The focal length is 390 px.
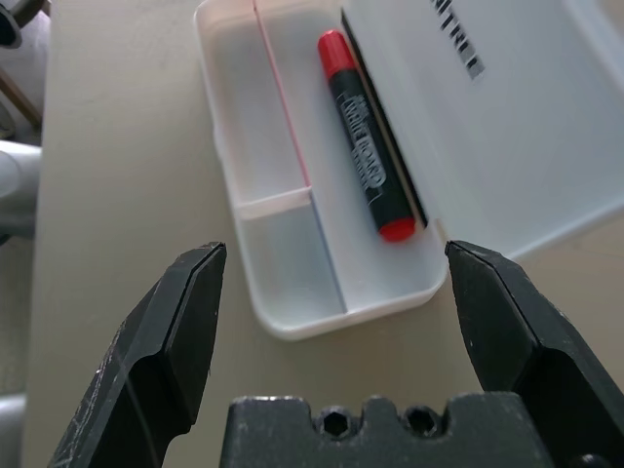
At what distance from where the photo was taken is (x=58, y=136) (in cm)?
22.1

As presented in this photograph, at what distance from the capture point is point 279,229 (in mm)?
188

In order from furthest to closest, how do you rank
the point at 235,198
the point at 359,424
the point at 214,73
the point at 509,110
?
the point at 214,73 > the point at 235,198 > the point at 509,110 > the point at 359,424

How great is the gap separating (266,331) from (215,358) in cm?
2.6

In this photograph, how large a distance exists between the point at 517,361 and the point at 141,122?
0.220 m

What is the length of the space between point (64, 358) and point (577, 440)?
196mm

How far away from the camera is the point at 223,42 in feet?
0.772

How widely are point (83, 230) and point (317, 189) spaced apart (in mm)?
124

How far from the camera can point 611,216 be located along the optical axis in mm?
102

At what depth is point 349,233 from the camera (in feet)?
0.600

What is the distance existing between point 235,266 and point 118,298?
0.059m

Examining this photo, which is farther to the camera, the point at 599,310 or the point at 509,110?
the point at 599,310

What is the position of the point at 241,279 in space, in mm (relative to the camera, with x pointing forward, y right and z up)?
(187, -32, -22)

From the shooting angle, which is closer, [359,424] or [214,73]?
[359,424]

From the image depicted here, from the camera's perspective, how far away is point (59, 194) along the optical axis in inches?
8.17

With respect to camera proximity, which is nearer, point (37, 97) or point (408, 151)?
point (408, 151)

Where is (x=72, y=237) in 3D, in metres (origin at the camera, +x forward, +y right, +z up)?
(0.199, -0.122, -0.002)

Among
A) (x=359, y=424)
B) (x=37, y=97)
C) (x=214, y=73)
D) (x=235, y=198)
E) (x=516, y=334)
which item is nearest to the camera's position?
(x=359, y=424)

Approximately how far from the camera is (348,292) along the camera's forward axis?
171 millimetres

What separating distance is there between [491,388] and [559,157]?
70mm

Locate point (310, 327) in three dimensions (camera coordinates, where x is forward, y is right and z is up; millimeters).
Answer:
(165, 2, -40)

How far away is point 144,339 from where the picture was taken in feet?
0.254

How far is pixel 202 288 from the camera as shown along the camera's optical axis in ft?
0.325
